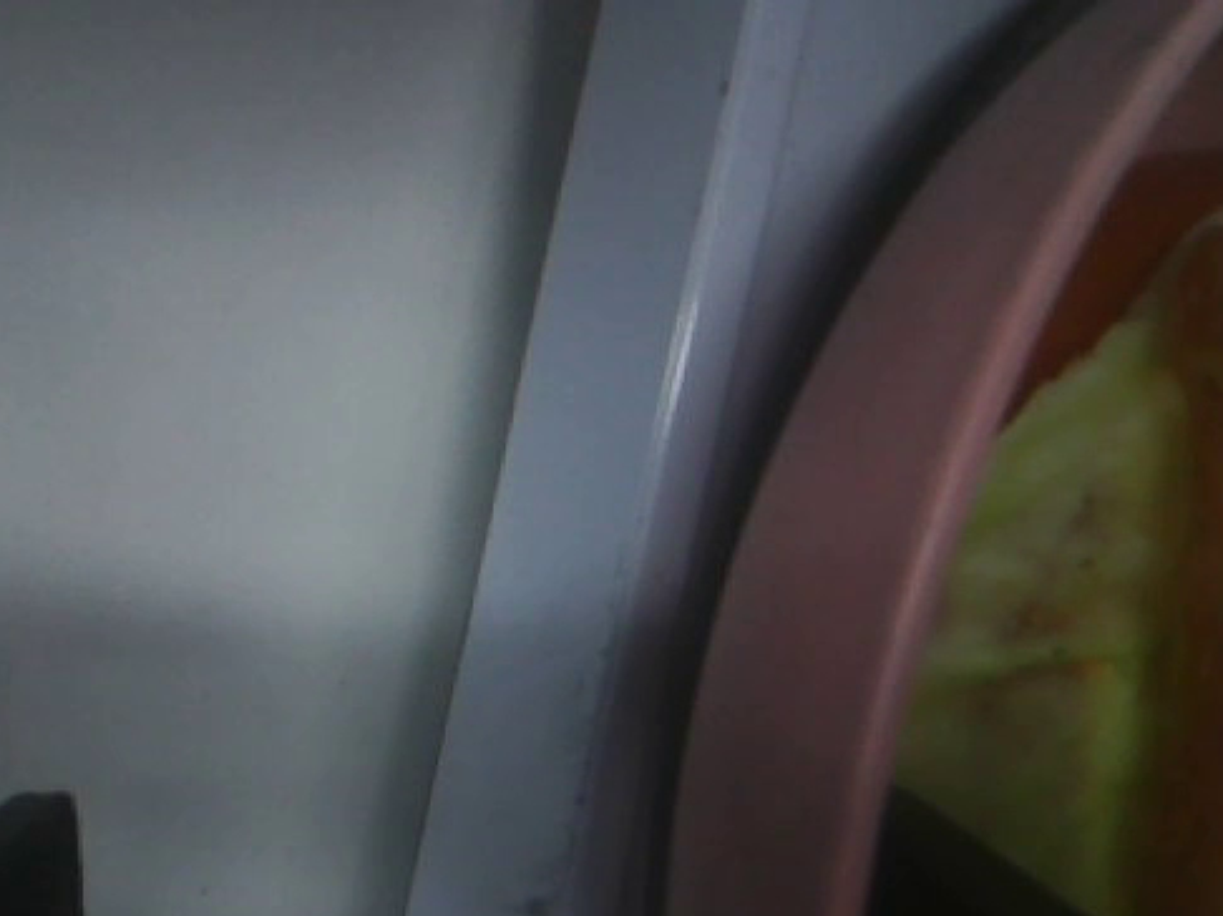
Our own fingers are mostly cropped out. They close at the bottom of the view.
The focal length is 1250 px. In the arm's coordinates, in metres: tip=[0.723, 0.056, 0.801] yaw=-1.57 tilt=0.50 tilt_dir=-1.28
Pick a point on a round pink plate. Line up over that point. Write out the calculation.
Round pink plate: pixel (793, 758)
Spot straight below the gripper: (267, 718)
Offset right in the picture ~ 0.010 m
Offset up in the picture ~ 0.022 m (as if seen from straight overhead; perspective puts the point's pixel below the landing spot)
Picture right, in the arm's axes = (cos(yaw), sin(yaw)) = (cos(-1.57), sin(-1.57)) = (0.001, -1.000)
Picture up, in the arm's axes = (-sin(yaw), cos(yaw)) = (1.000, 0.001)
Move = offset right * picture right + offset up * picture up = 0.010 * (0.001, -1.000) + 0.022 * (1.000, 0.001) = (0.022, -0.010) m
Goal = tip + move = (0.723, 0.056) + (0.022, -0.010) = (0.745, 0.046) m
Distance to move = sqrt(0.022**2 + (-0.010)**2) = 0.024 m
Lined up before the move (within 0.02 m)? 0.024 >= 0.02, so no
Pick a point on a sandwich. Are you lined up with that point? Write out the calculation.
Sandwich: pixel (1108, 607)
Spot straight below the gripper: (267, 718)
Offset right in the picture ~ 0.051 m
Offset up in the picture ~ 0.028 m
Picture right, in the arm's axes = (cos(yaw), sin(yaw)) = (cos(-1.57), sin(-1.57)) = (0.001, -1.000)
Picture up, in the arm's axes = (-sin(yaw), cos(yaw)) = (1.000, 0.001)
Move = offset right * picture right + offset up * picture up = 0.051 * (0.001, -1.000) + 0.028 * (1.000, 0.001) = (0.028, -0.051) m
Goal = tip + move = (0.723, 0.056) + (0.028, -0.051) = (0.751, 0.005) m
Distance to move = sqrt(0.028**2 + (-0.051)**2) = 0.058 m
Lined up (within 0.02 m)? 0.058 >= 0.02, so no
